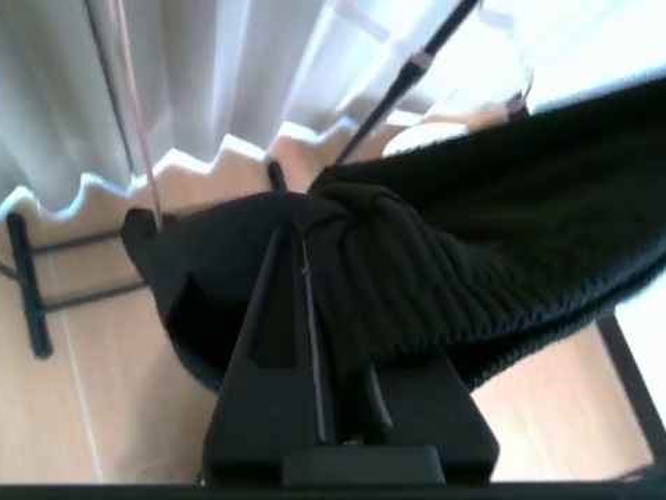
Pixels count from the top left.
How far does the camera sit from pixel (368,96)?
roughly 4.5 feet
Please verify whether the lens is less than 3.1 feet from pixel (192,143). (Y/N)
N
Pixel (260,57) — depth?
roughly 3.3 feet
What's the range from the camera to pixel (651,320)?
roughly 5.0 feet
